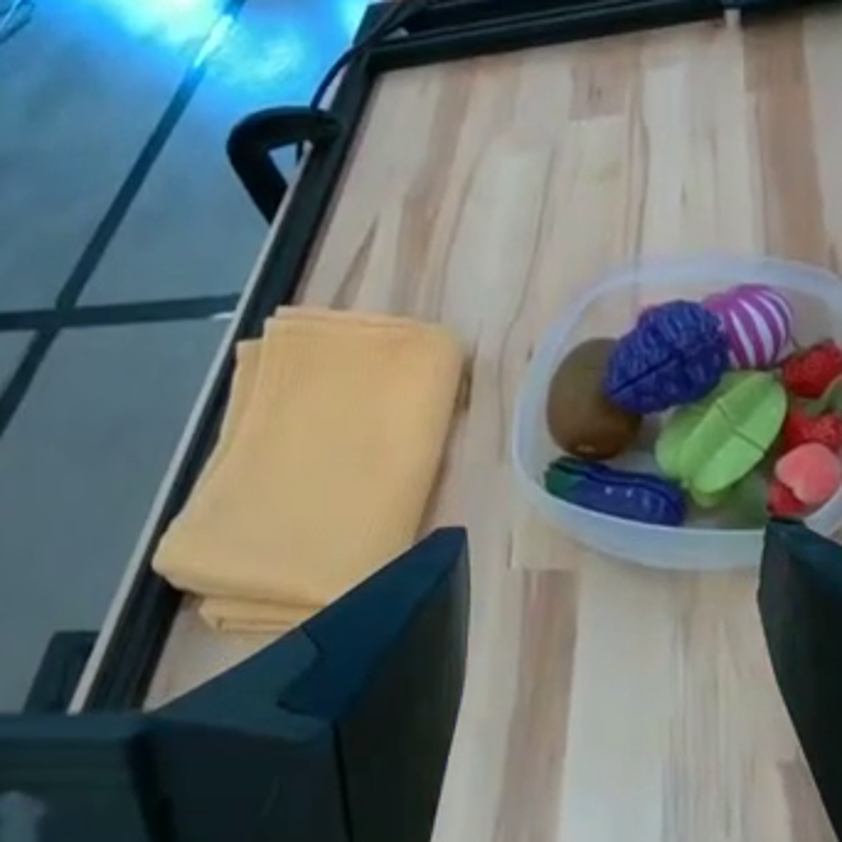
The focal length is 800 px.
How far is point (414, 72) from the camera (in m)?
0.70
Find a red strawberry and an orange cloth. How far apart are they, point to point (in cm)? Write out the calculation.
Red strawberry: pixel (813, 365), depth: about 39.3 cm
Orange cloth: pixel (299, 518), depth: about 41.7 cm
Gap in the image plane: about 27.2 cm
Depth gap = 41.7 - 39.3 = 2.4 cm
Straight-line distance = sqrt(gap in the image plane^2 + depth gap^2) = sqrt(27.2^2 + 2.4^2) = 27.3 cm
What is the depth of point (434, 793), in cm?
8.7
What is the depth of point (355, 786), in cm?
6.2
